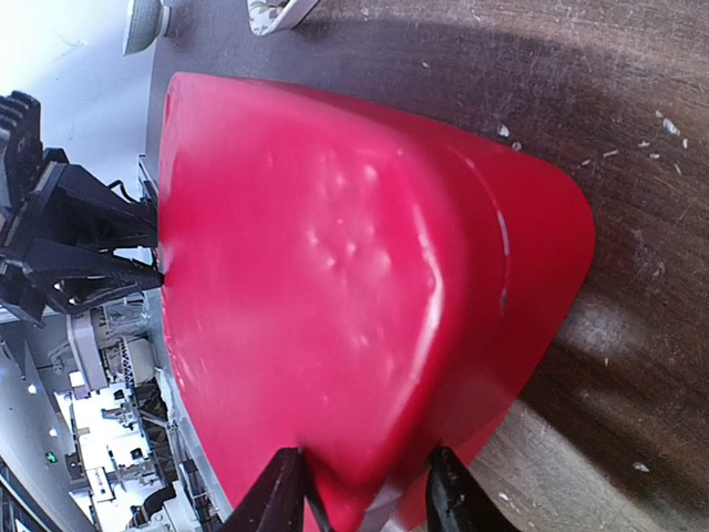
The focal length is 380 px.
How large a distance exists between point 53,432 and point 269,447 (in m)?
4.606

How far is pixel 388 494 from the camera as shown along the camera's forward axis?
0.070 m

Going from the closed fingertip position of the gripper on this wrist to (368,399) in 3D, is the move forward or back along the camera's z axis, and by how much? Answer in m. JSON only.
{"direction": "back", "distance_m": 0.032}

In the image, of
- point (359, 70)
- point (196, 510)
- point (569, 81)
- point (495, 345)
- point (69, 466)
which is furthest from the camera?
point (69, 466)

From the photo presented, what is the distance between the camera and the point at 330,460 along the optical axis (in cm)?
7.2

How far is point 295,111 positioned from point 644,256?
3.47 inches

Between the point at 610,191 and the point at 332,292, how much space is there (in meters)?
0.075

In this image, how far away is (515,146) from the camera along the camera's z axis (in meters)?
0.099

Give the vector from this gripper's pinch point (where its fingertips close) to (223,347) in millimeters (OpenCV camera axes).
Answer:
(-47, -27, 24)

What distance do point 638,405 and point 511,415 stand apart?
4.3 centimetres

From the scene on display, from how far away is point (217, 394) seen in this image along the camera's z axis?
0.132 m

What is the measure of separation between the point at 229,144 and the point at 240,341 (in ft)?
0.180

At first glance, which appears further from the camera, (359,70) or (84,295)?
(84,295)

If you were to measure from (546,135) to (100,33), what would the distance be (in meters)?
0.698

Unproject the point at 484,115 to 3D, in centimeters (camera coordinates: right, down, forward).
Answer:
(3.8, -4.5, 10.5)

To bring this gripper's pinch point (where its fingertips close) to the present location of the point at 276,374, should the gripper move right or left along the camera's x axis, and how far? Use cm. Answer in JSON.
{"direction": "left", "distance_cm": 2.2}

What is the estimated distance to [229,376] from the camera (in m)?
0.116

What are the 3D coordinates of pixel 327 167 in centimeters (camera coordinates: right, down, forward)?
(-0.5, -1.6, 6.0)

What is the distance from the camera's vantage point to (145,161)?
560 millimetres

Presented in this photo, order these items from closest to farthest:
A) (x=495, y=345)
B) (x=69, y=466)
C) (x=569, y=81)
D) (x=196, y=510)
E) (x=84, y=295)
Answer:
(x=495, y=345) < (x=569, y=81) < (x=84, y=295) < (x=196, y=510) < (x=69, y=466)

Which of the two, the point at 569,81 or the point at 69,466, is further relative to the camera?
the point at 69,466

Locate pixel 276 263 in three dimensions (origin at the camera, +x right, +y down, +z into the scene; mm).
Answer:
(-18, 0, 79)

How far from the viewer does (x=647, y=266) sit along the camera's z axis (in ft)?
0.247

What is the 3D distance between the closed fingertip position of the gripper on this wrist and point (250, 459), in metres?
0.047

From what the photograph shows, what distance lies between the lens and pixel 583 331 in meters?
0.091

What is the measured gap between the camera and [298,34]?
172 mm

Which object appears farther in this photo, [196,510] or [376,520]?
[196,510]
